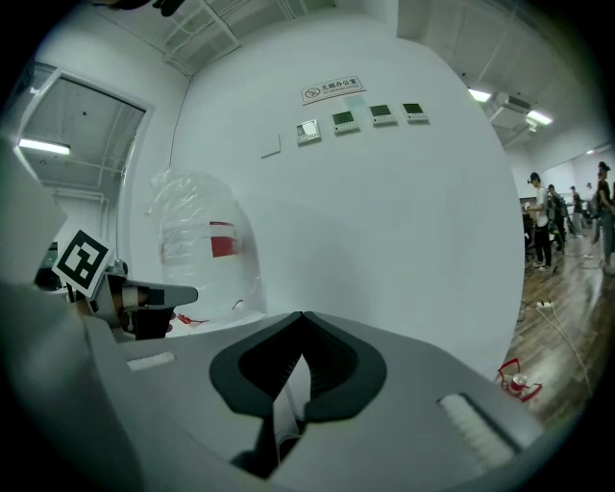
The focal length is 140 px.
- How much distance separates the camera from point (323, 260)? Roughly is fine.
- 415 mm
- Point (333, 242) is how far from the camera? Roughly is fine.
- 403 mm
- Which is the more distant of point (292, 193) and point (404, 208)?
- point (292, 193)
- Work out how far point (332, 154) is from the camera's viewpoint. Roughly is fine.
- 390 mm
- i need the depth for point (290, 143)
Roughly is fine.
- 430 mm
- What's the range from the camera to point (350, 245)? Roughly is fine.
- 389 mm
